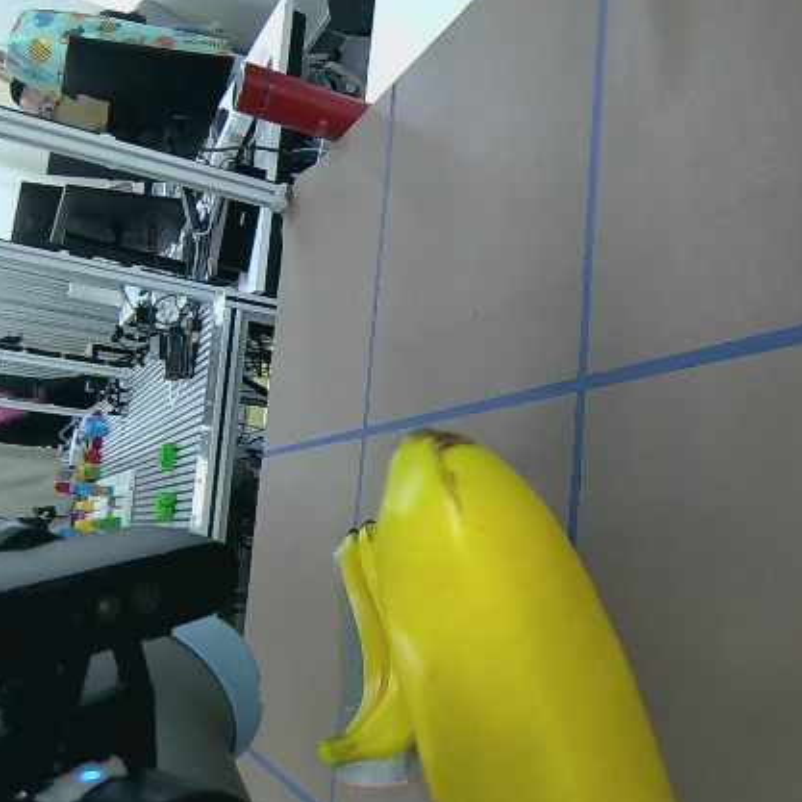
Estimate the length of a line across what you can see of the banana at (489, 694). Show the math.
Physical span ≈ 3.9 cm
Endpoints: (412, 726), (617, 644)
Apparent span = sqrt((617 - 412)^2 + (726 - 644)^2) = 221 px
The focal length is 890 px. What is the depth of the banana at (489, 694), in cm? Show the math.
Distance from the camera = focal length * physical span / apparent span = 890 * 3.9 / 221 = 15.7 cm
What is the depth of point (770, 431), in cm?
45.8
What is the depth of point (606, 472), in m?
0.573
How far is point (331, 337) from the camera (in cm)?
107.8
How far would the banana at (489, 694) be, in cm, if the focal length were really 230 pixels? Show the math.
Distance from the camera = focal length * physical span / apparent span = 230 * 3.9 / 221 = 4.1 cm
